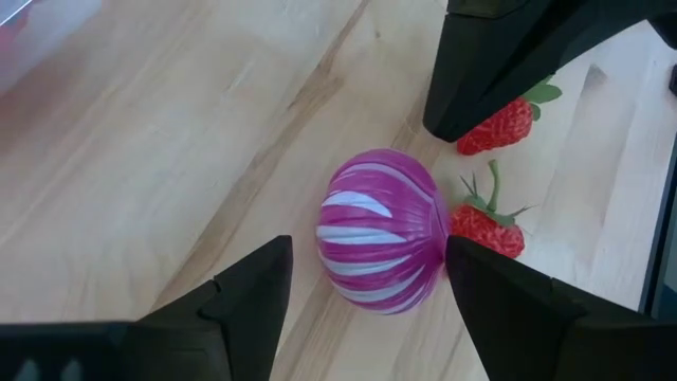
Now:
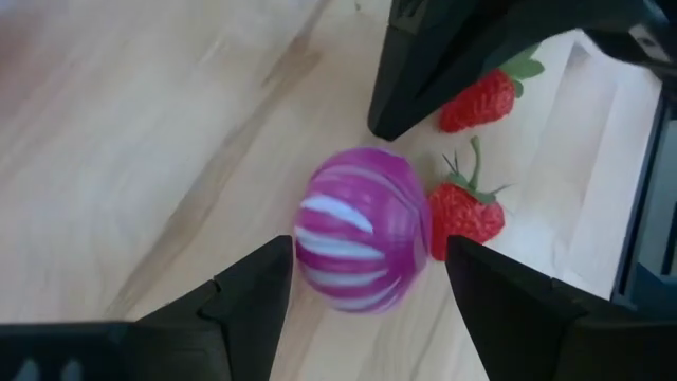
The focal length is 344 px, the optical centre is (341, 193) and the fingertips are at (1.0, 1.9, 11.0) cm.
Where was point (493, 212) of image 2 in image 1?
[513, 235]
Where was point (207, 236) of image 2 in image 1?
[233, 255]
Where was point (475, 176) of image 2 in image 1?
[494, 198]
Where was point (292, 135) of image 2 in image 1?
[314, 158]
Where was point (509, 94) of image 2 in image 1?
[527, 118]
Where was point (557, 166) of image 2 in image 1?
[577, 188]
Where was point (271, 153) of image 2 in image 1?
[294, 175]
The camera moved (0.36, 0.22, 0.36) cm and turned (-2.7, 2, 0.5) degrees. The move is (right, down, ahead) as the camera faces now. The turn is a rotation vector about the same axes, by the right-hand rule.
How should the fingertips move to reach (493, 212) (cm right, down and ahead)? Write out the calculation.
In image 1: (513, 235)
Lens distortion: small
With the camera's turn undone = (513, 235) rotated by (2.7, -2, -0.5) degrees = (498, 217)
Disparity in x = 498 - 493 = 5 px, too small to triangulate
Depth ~ 13.6 cm
Right of the camera = (x - centre x) * depth / focal length = (493 - 341) * 13.6 / 344 = 6.0 cm
Down from the camera = (y - centre y) * depth / focal length = (212 - 193) * 13.6 / 344 = 0.8 cm
Offset = (right, down, depth) - fingertips = (6.0, 0.8, 13.6) - (1.0, 1.9, 11.0) = (5.0, -1.1, 2.6) cm
Between the fingers? no
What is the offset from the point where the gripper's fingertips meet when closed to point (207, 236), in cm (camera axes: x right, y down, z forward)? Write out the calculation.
In image 1: (233, 255)
Lens distortion: small
With the camera's turn undone = (233, 255) rotated by (2.7, -2, -0.5) degrees = (221, 240)
Disparity in x = 221 - 207 = 14 px
Pixels from centre = 221 - 341 = -120 px
Depth = (focal length * move right - pixels from centre * move ahead) / disparity = (344 * 0.36 - (-120) * 0.36) / 14 = (123.84 - (-43.2)) / 14 = 167.04 / 14 = 11.9 cm
Right of the camera = (x - centre x) * depth / focal length = (207 - 341) * 11.9 / 344 = -4.6 cm
Down from the camera = (y - centre y) * depth / focal length = (236 - 193) * 11.9 / 344 = 1.5 cm
Offset = (right, down, depth) - fingertips = (-4.6, 1.5, 11.9) - (1.0, 1.9, 11.0) = (-5.6, -0.4, 0.9) cm
Between the fingers? no
